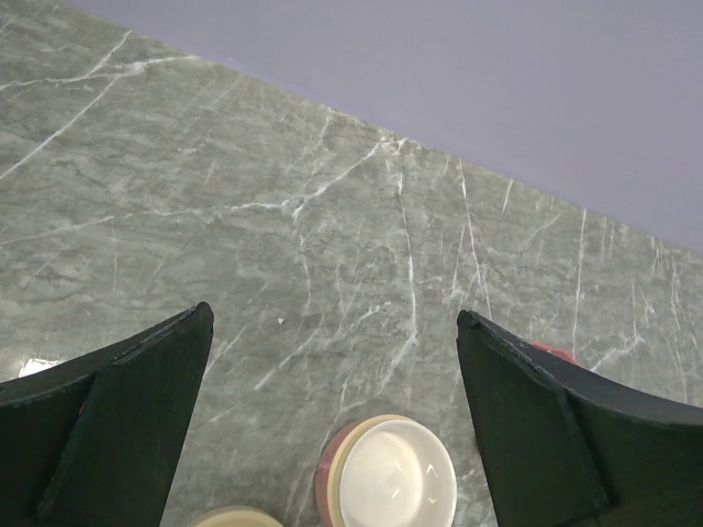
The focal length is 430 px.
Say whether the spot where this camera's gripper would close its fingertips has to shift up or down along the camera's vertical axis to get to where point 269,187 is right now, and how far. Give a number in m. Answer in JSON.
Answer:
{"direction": "up", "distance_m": 0.101}

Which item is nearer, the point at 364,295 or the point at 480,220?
the point at 364,295

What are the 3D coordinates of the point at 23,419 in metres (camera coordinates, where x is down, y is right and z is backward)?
(0.024, -0.050, -0.065)

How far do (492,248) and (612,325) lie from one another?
223 millimetres

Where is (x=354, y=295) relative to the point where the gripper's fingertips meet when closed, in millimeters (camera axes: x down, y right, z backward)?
(13, 10, -301)

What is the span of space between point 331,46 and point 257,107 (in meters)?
0.103

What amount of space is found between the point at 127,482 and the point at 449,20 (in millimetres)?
459

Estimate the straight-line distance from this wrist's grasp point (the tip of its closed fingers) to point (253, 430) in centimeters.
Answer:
26.2

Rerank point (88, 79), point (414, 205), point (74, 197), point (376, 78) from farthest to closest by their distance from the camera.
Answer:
point (414, 205)
point (376, 78)
point (88, 79)
point (74, 197)

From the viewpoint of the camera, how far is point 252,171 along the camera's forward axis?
449 millimetres

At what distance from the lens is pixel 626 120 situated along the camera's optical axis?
513 mm

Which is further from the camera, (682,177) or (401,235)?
(682,177)

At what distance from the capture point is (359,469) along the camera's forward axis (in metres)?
0.375

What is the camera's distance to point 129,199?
0.387 meters

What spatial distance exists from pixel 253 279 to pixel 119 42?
282 mm

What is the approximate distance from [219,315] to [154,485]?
0.944ft

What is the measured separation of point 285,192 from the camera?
0.457m

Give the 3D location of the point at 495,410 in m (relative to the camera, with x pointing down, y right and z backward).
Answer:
(0.037, 0.037, -0.109)

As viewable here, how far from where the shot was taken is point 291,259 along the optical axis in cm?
43.5

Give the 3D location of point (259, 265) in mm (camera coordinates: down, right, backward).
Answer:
(-1, -88, -419)

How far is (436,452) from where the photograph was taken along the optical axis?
1.235 ft

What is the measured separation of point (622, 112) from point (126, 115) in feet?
1.795

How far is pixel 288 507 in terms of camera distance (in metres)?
0.358

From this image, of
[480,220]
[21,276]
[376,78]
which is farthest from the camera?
[480,220]

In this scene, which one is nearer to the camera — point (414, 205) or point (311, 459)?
point (311, 459)

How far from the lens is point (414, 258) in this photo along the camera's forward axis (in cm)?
50.0

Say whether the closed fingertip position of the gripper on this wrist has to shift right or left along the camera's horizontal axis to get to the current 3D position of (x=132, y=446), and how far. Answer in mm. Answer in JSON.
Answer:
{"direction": "left", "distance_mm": 44}
